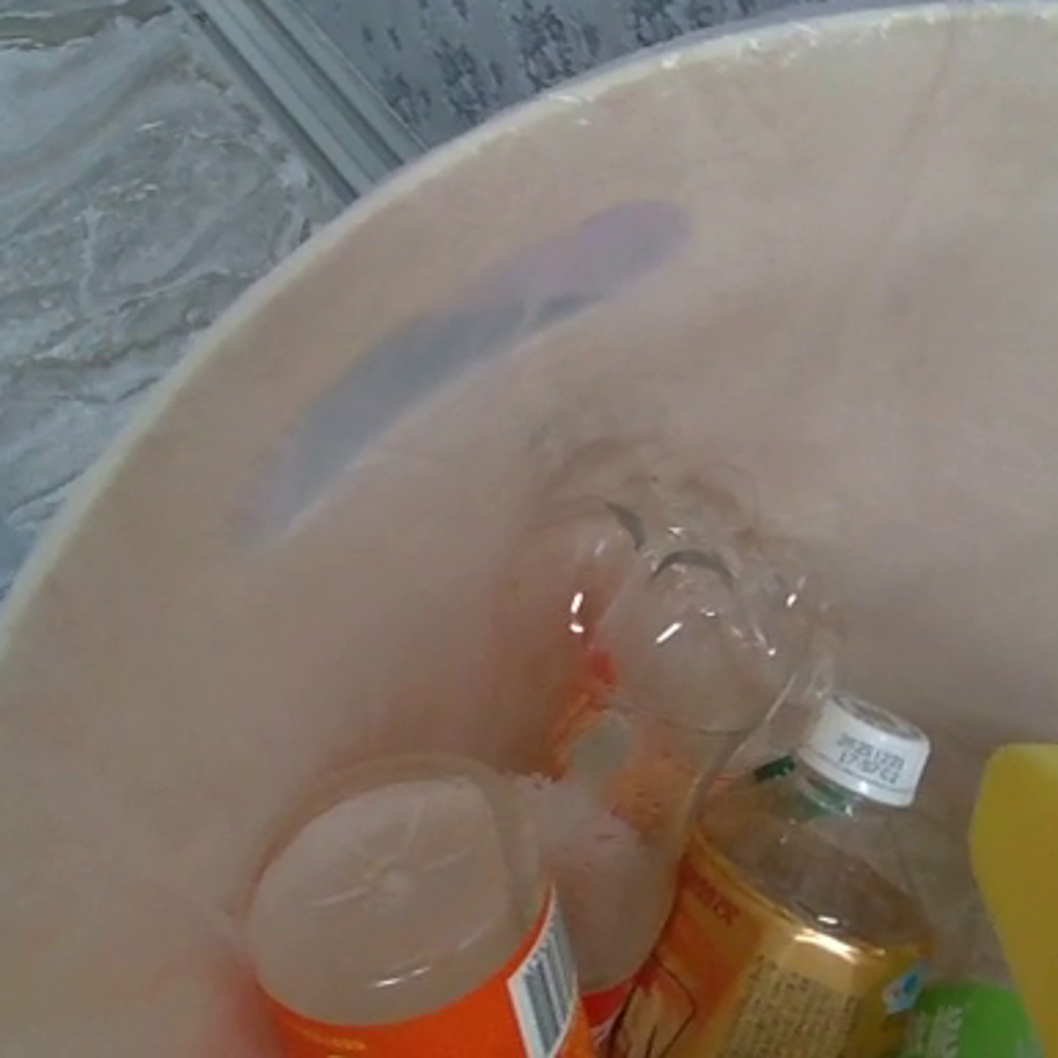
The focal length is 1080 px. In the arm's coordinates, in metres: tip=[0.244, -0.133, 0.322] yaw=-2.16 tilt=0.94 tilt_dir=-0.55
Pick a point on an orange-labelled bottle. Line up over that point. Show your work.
Orange-labelled bottle: at (419, 924)
Going straight down, the gripper lands at: (485, 893)
Gap right in the picture ~ -0.011 m
Gap up in the picture ~ -0.005 m
Picture right, in the arm's axes = (cos(yaw), sin(yaw)) = (cos(-2.16), sin(-2.16)) = (-0.556, -0.831)
Picture up, in the arm's axes = (-sin(yaw), cos(yaw)) = (0.831, -0.556)
Move = gap right * picture right + gap up * picture up = -0.011 * (-0.556, -0.831) + (-0.005) * (0.831, -0.556) = (0.002, 0.012) m
Target = tip + move = (0.244, -0.133) + (0.002, 0.012) = (0.246, -0.121) m
Length of the move = sqrt(0.002**2 + 0.012**2) = 0.012 m
Lined up before moving (within 0.02 m)? 0.012 < 0.02, so yes
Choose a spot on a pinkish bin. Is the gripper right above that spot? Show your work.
Pinkish bin: at (790, 289)
Going straight down, the gripper lands at: (485, 893)
Gap right in the picture ~ 0.060 m
Gap up in the picture ~ 0.095 m
Picture right, in the arm's axes = (cos(yaw), sin(yaw)) = (cos(-2.16), sin(-2.16)) = (-0.556, -0.831)
Picture up, in the arm's axes = (-sin(yaw), cos(yaw)) = (0.831, -0.556)
Move = gap right * picture right + gap up * picture up = 0.060 * (-0.556, -0.831) + 0.095 * (0.831, -0.556) = (0.046, -0.103) m
Target = tip + move = (0.244, -0.133) + (0.046, -0.103) = (0.290, -0.236) m
Length of the move = sqrt(0.046**2 + (-0.103)**2) = 0.113 m
Lined up (within 0.02 m)? 0.113 >= 0.02, so no
